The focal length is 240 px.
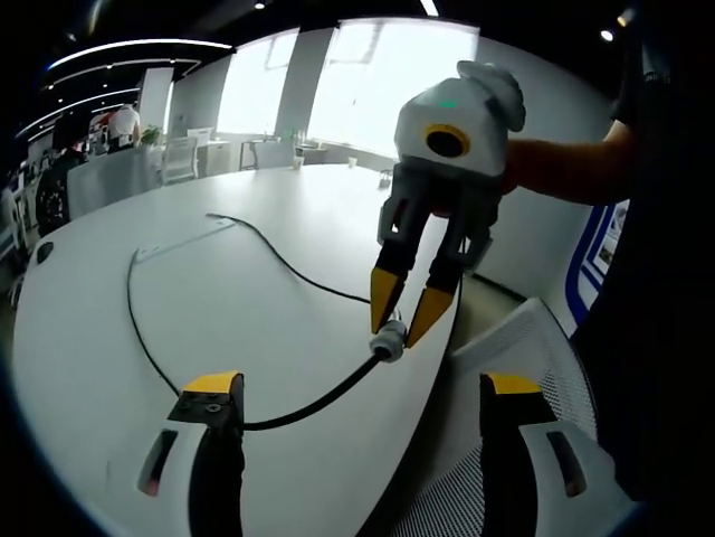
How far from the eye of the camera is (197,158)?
8.200 ft

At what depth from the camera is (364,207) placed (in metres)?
0.932

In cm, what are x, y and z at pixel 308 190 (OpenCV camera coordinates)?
(-23.2, -35.7, 98.4)

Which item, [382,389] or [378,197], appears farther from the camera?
[378,197]

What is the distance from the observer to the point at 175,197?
0.663 meters

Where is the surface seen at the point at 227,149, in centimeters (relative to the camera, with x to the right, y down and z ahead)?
(-208.7, -190.4, 289.6)

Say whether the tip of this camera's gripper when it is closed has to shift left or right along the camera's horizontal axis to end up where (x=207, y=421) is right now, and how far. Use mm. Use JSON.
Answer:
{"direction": "left", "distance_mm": 59}

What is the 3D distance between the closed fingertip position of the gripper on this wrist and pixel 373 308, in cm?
6.8

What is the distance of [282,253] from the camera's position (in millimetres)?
500

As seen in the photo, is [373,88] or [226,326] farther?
[373,88]

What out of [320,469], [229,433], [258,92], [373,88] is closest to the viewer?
[229,433]

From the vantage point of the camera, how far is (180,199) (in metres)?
0.649

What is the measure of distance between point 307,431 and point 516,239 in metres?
2.398

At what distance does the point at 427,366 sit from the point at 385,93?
2.886 meters

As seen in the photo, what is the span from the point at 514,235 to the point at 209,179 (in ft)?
8.060

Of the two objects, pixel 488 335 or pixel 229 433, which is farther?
pixel 488 335

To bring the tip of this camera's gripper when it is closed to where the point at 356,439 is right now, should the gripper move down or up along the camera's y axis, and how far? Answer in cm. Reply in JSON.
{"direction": "down", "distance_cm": 12.5}

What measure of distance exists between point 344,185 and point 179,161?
251.0cm

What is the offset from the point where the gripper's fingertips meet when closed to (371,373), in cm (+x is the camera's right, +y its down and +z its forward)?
(1.0, 7.7, 18.1)

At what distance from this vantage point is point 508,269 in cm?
208.6

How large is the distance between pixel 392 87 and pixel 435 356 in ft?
9.384

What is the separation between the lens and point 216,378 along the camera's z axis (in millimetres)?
86

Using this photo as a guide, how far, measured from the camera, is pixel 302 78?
2497 millimetres

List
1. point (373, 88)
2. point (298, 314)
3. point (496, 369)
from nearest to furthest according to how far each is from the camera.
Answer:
point (496, 369) → point (298, 314) → point (373, 88)

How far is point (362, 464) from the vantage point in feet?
0.613

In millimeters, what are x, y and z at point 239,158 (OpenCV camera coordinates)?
(-1952, -1818, 3120)

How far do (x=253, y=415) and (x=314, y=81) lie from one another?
142.20 inches
